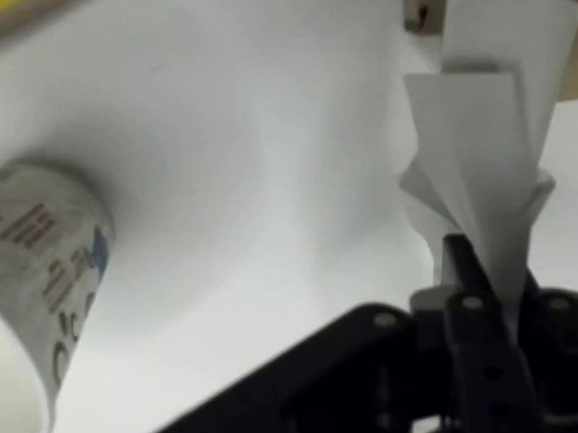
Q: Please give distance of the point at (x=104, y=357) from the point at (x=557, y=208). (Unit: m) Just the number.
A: 0.216
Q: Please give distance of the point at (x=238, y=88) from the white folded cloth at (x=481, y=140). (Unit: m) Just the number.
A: 0.129
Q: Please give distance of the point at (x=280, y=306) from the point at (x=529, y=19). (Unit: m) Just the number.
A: 0.177
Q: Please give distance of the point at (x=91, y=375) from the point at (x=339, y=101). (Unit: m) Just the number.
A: 0.170
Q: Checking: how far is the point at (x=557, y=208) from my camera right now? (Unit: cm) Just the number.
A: 26.8
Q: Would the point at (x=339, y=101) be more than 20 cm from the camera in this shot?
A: yep
